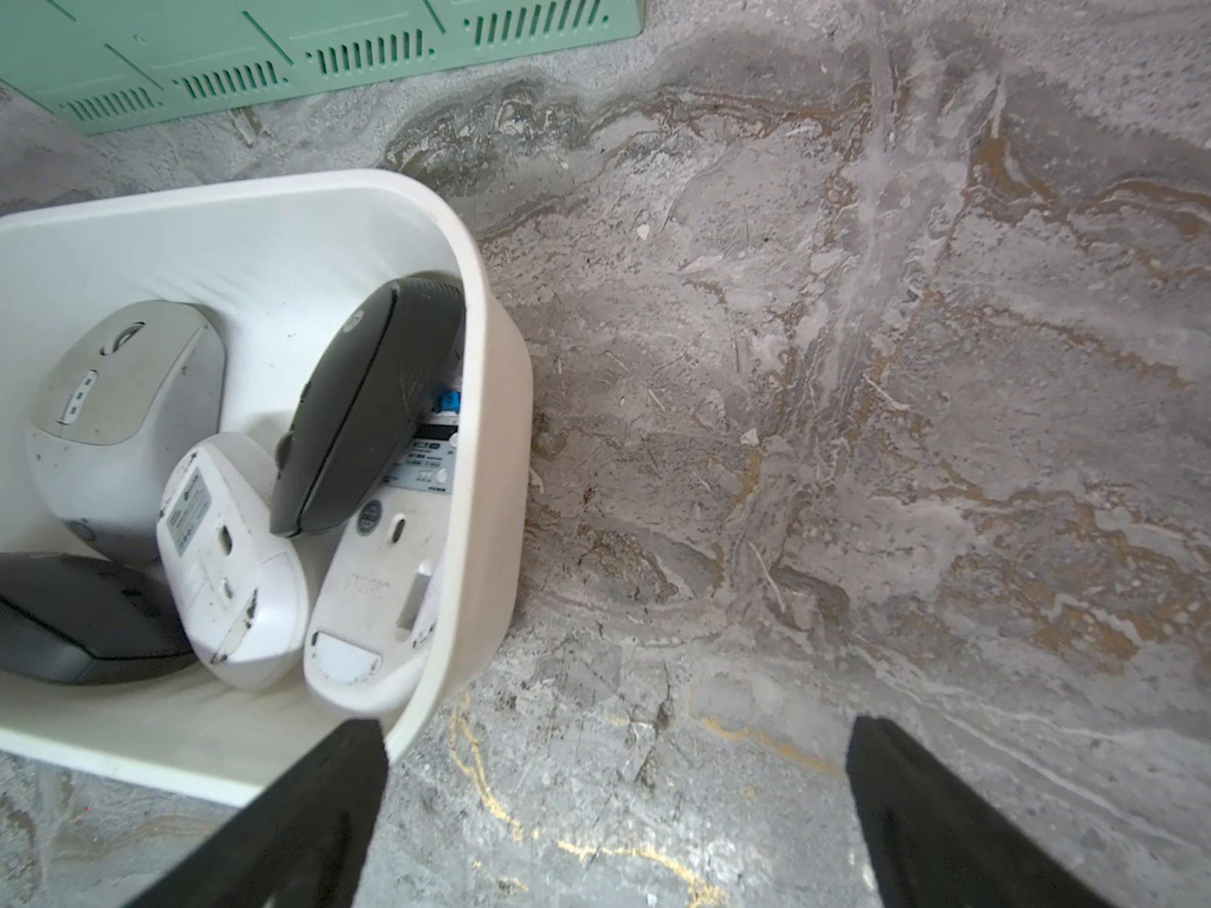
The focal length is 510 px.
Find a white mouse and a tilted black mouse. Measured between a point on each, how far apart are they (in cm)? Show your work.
White mouse: pixel (385, 587), depth: about 16.0 cm
Tilted black mouse: pixel (369, 414), depth: about 15.8 cm
Offset in the image plane: about 5.0 cm
Depth offset = 16.0 - 15.8 = 0.2 cm
Distance = sqrt(offset in the image plane^2 + depth offset^2) = sqrt(5.0^2 + 0.2^2) = 5.0 cm
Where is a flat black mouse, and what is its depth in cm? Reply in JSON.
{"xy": [60, 620], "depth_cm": 17.2}
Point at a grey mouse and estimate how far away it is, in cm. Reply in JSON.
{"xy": [123, 414], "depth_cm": 20.5}
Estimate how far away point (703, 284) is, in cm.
19.2
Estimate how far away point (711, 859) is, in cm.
16.3
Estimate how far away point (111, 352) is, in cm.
21.4
